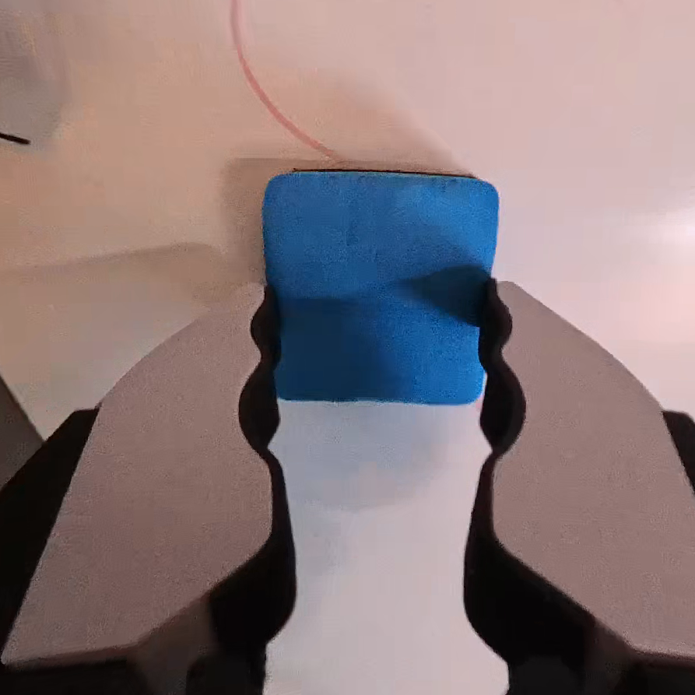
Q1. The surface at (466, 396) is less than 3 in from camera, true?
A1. No

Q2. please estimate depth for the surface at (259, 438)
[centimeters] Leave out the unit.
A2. 10.3

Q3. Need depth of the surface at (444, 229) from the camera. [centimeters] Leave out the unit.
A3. 13.0

